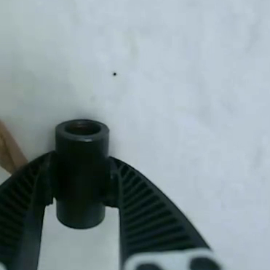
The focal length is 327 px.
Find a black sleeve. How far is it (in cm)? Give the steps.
Pixel: (82, 173)
Opposite edges: (82, 119), (83, 228)
Apparent size = sqrt((83 - 82)^2 + (228 - 119)^2) = 109 px
True size: about 3.9 cm
Distance = focal length * true size / apparent size = 327 * 3.9 / 109 = 11.7 cm
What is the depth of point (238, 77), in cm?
10.5
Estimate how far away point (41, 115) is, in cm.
11.2
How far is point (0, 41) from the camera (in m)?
0.103
